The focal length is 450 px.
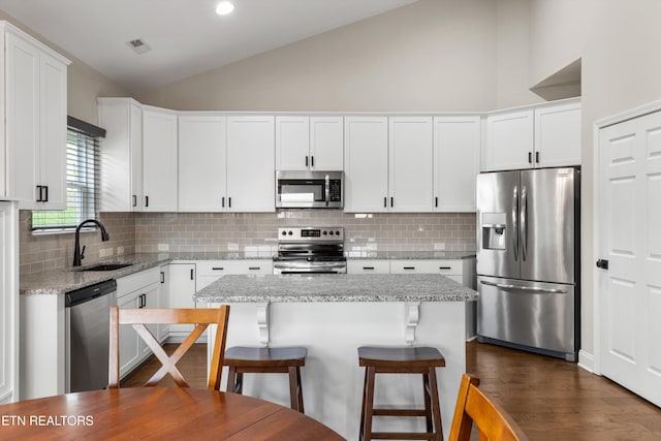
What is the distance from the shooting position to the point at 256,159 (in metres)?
4.91

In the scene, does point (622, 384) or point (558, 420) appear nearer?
point (558, 420)

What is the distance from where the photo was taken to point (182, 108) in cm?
521

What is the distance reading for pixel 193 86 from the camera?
5.23 m

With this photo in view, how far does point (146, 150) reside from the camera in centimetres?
461

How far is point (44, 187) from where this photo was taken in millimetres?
2871

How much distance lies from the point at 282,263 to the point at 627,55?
137 inches

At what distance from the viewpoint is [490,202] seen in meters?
4.54

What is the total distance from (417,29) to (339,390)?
4401mm

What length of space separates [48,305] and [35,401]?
1454 mm

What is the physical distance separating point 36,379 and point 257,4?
3.44 metres

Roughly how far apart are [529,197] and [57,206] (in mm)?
3938

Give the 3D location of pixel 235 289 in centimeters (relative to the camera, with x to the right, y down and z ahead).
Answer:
(-49, 36, 234)

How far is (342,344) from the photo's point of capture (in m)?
2.46

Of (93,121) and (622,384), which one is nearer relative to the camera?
(622,384)

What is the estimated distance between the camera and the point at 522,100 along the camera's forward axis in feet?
16.8

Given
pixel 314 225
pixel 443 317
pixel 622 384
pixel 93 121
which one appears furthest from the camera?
pixel 314 225

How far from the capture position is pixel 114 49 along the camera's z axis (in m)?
4.00

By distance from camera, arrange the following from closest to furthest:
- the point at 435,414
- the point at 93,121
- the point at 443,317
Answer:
the point at 435,414 < the point at 443,317 < the point at 93,121

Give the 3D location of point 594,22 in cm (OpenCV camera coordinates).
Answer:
(222, -167, 376)

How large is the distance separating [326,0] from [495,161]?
95.3 inches

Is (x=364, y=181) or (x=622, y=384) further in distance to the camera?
(x=364, y=181)

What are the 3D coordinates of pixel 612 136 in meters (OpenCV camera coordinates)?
(2.22, -0.66, 3.51)
